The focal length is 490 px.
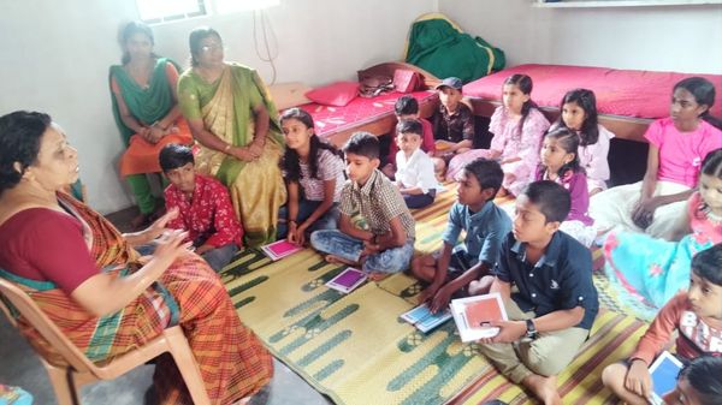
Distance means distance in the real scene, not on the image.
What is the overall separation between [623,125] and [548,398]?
231 centimetres

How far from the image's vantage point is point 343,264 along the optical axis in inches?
109

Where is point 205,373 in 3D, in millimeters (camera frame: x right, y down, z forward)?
(-561, 615, 1746)

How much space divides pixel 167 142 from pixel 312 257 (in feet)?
4.66

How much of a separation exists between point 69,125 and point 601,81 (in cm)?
403

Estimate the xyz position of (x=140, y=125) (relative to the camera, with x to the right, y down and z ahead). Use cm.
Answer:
(-161, -56, 354)

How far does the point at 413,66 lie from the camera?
15.2ft

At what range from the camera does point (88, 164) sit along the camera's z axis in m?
3.61

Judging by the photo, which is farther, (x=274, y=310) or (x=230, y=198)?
(x=230, y=198)

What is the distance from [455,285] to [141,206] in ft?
8.13

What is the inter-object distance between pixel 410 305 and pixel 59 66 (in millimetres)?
2889

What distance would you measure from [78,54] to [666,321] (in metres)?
3.76

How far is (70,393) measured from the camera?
5.24ft

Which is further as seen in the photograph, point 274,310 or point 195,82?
point 195,82

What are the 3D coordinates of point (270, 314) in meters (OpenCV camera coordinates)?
(-0.45, 0.56, 2.41)

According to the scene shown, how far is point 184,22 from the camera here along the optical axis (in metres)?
3.75

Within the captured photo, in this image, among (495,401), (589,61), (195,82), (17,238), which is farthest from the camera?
(589,61)

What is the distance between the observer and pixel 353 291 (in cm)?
252

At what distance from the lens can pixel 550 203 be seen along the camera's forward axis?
5.65ft

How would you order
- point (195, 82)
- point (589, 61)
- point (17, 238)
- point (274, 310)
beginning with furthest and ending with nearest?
1. point (589, 61)
2. point (195, 82)
3. point (274, 310)
4. point (17, 238)

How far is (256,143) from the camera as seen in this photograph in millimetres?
3061

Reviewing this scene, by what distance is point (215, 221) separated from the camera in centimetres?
282

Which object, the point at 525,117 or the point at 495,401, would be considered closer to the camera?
the point at 495,401
